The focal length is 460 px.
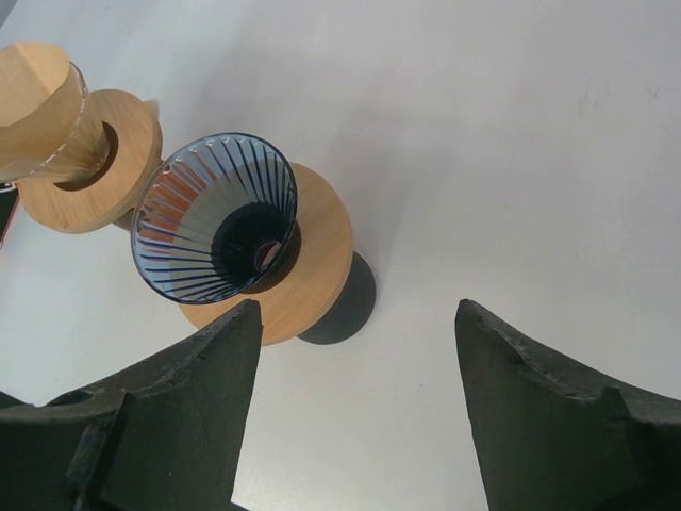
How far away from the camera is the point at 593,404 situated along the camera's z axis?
0.214ft

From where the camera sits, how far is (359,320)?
0.395 m

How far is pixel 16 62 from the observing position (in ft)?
1.029

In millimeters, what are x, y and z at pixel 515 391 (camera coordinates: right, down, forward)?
(35, 27, 90)

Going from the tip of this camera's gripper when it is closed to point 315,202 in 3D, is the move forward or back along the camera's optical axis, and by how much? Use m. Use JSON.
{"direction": "forward", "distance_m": 0.136}

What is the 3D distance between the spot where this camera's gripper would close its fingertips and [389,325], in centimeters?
25.0

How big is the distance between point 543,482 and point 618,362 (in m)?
0.313

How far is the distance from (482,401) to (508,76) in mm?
405

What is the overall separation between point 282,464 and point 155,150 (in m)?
0.269

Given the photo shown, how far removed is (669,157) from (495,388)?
37.6 cm

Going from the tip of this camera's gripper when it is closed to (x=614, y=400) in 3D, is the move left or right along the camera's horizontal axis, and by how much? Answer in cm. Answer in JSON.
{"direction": "right", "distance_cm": 3.5}

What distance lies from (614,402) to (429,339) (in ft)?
1.049

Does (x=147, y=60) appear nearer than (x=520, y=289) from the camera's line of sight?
No

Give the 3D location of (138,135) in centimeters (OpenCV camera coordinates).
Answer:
(-15.0, -8.9, 34.8)

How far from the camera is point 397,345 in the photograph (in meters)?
0.386

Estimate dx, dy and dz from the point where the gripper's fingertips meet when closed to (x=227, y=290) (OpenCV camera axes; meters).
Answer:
(-0.067, 0.002, 0.104)

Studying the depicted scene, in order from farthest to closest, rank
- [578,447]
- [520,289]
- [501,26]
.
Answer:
[501,26], [520,289], [578,447]

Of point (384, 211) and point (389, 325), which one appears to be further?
point (384, 211)

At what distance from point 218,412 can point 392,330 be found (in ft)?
0.972

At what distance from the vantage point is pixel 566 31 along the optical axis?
0.433m

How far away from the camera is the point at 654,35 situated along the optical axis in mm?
406

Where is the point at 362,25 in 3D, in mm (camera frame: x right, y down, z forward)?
(25, -256, 506)

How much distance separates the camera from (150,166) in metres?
0.341

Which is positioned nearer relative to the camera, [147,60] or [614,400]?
[614,400]

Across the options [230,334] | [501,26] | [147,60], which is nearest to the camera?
[230,334]

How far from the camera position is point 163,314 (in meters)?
0.460

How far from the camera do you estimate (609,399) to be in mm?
68
